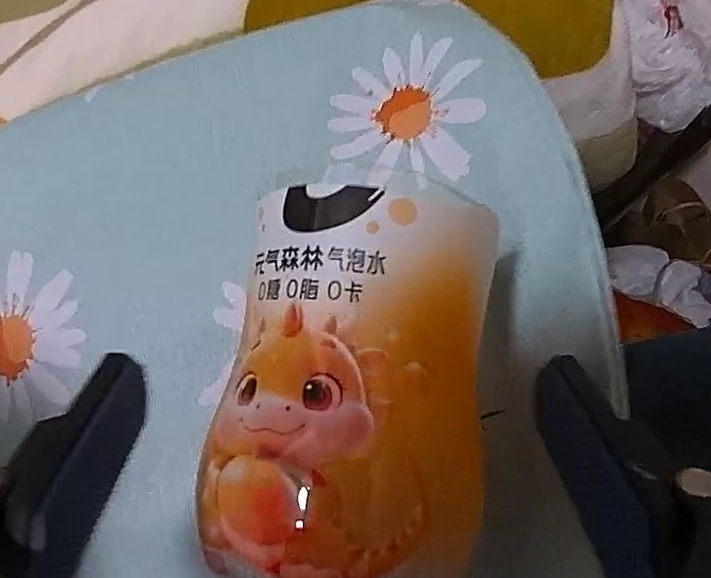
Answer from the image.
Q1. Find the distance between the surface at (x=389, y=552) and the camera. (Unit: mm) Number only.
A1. 93

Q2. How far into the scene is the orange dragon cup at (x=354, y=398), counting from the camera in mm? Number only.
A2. 100

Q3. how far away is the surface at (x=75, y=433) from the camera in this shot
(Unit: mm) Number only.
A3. 87

